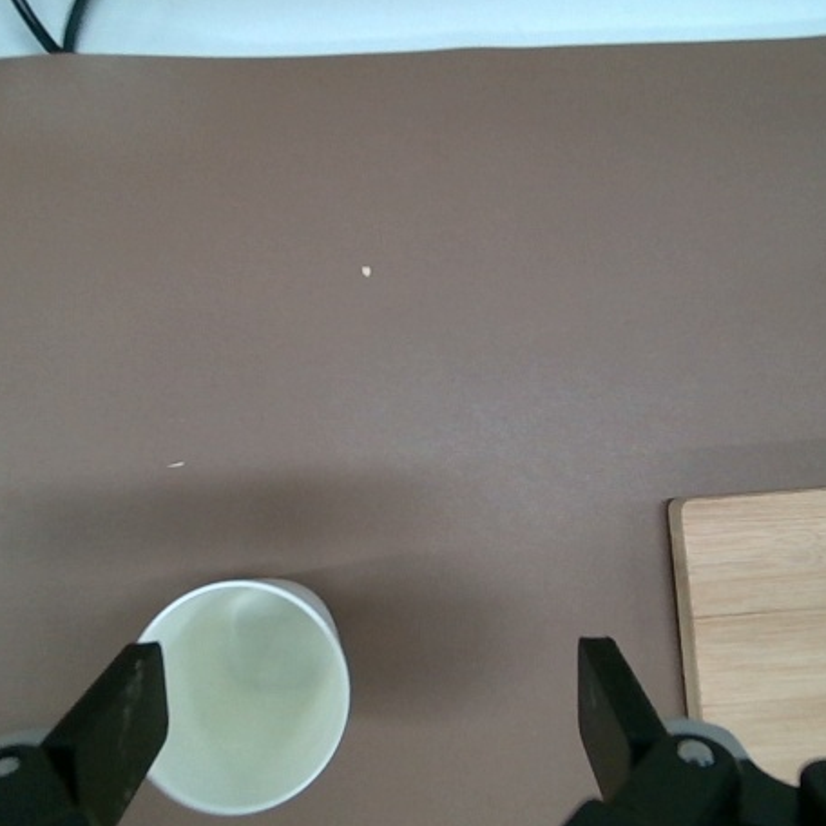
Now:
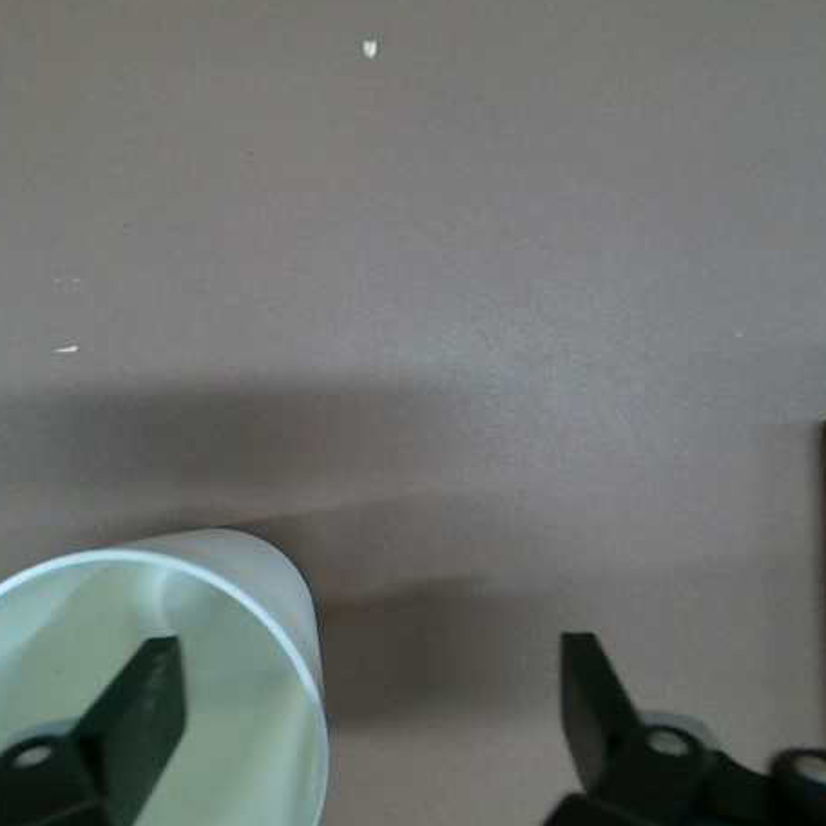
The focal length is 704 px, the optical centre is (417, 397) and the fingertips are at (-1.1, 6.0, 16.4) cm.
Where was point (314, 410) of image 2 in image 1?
[334, 500]
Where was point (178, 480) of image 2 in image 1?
[246, 548]
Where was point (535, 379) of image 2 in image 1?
[476, 477]
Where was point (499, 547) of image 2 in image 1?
[457, 588]
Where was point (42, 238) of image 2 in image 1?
[160, 395]
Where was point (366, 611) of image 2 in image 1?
[371, 632]
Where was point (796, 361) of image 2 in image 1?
[646, 461]
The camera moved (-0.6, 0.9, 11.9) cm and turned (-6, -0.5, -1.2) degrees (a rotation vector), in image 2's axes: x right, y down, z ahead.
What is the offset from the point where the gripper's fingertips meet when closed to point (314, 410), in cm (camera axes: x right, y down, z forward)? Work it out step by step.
Match in image 1: (334, 500)
Lens distortion: small, but the point shifts too little to triangulate reliably
Depth by eye ≈ 20.8 cm
Right of the camera = (x − centre x) × depth / focal length = (314 − 417) × 20.8 / 704 = -3.0 cm
Down from the camera = (y − centre y) × depth / focal length = (410 − 397) × 20.8 / 704 = 0.4 cm
From the fingertips = (right, down, depth) − fingertips = (-3.0, 0.4, 20.8) − (-1.1, 6.0, 16.4) = (-1.9, -5.6, 4.4) cm
Between the fingers? no
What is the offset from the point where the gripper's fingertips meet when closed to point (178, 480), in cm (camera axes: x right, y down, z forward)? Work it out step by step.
Match in image 1: (246, 548)
Lens distortion: small
Without the rotation = (246, 548) rotated by (6, 0.5, 1.2) degrees = (253, 469)
Disparity in x = 253 − 178 = 75 px
Pixels from centre = 253 − 417 = -164 px
Depth = (focal length × move right − pixels from centre × move ahead) / disparity = (704 × (-0.6) − (-164) × 11.9) / 75 = (-422.4 − (-1951.6)) / 75 = 1529.2 / 75 = 20.4 cm
Right of the camera = (x − centre x) × depth / focal length = (178 − 417) × 20.4 / 704 = -6.9 cm
Down from the camera = (y − centre y) × depth / focal length = (480 − 397) × 20.4 / 704 = 2.4 cm
From the fingertips = (right, down, depth) − fingertips = (-6.9, 2.4, 20.4) − (-1.1, 6.0, 16.4) = (-5.8, -3.6, 4.0) cm
Between the fingers? no
